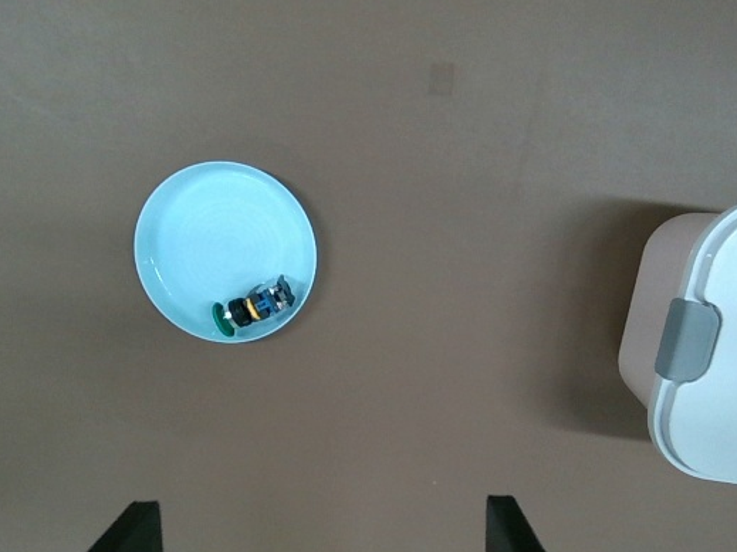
Q1. Depth of point (216,189) minus depth of point (676,429) in millimeters?
A1. about 116 mm

Q2. How far off is point (560,549) from point (87,396) in millimeters?
A2. about 574 mm

Q3. Could you estimate how far point (560,549) is from the camera in millimeters?
A3. about 631 mm

